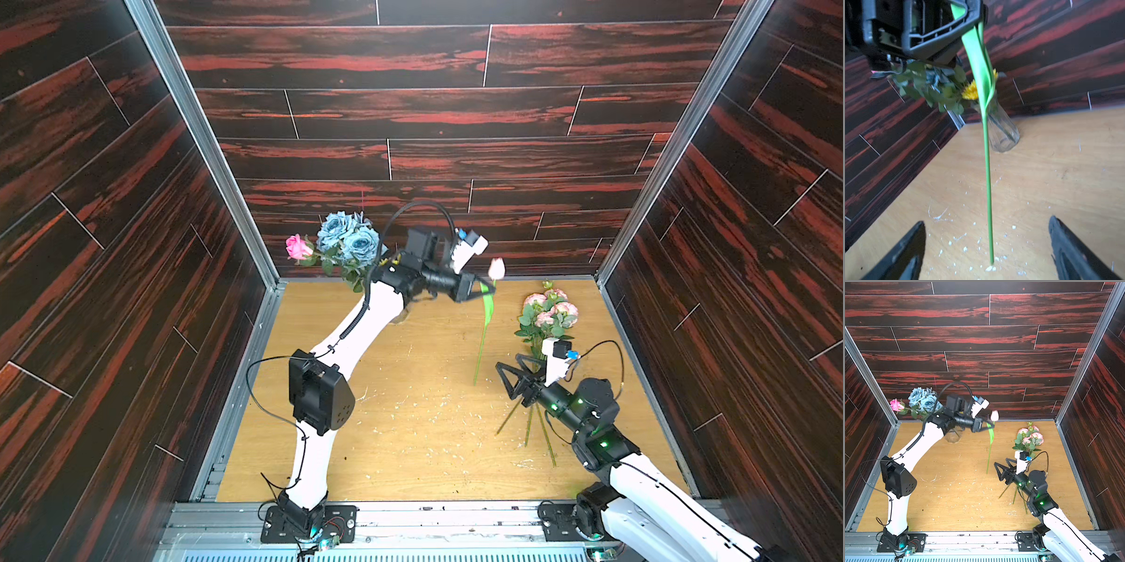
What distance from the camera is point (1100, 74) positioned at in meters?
0.45

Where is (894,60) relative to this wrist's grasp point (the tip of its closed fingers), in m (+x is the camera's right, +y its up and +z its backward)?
(-0.104, 0.136, -0.084)

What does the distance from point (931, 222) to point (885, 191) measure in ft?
1.22

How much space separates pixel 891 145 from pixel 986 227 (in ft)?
1.90

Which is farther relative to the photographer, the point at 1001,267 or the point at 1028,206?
the point at 1028,206

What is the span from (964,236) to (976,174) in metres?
0.18

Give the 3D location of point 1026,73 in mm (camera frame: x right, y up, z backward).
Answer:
(144, 218, -549)

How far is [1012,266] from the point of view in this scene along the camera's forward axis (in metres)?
0.28

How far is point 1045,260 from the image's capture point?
262 mm

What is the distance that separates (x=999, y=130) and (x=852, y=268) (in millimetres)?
581

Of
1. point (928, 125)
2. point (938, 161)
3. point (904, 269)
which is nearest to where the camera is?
point (904, 269)

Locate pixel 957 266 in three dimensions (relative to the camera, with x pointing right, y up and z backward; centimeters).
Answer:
(-5.6, -24.2, -32.3)

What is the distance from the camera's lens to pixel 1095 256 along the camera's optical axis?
0.07 metres

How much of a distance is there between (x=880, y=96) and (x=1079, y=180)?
0.79 m

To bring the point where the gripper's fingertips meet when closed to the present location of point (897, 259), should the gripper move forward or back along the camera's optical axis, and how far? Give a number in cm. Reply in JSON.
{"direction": "back", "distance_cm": 2.7}

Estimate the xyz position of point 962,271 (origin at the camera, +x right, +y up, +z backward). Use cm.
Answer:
(-4.3, -24.2, -31.0)

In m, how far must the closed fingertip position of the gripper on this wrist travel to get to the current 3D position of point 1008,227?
0.27

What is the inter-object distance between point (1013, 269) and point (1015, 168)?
228mm

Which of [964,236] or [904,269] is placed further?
[964,236]

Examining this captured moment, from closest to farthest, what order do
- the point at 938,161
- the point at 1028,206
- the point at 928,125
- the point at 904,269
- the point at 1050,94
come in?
the point at 904,269, the point at 1028,206, the point at 1050,94, the point at 938,161, the point at 928,125

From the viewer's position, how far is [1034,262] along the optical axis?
0.874 feet

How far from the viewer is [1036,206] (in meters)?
0.34

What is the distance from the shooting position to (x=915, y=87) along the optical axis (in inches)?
16.13

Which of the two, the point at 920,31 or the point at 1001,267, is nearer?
the point at 920,31

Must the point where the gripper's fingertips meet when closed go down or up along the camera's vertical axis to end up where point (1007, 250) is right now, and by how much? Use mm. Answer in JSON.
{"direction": "down", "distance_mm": 146}

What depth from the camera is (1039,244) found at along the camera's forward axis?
28.2 centimetres

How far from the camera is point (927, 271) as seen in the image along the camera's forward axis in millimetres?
347
